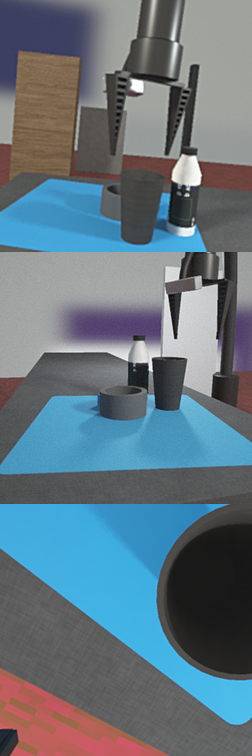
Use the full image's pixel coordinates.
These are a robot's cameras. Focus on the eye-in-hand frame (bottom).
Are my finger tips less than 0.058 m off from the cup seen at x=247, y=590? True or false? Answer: False.
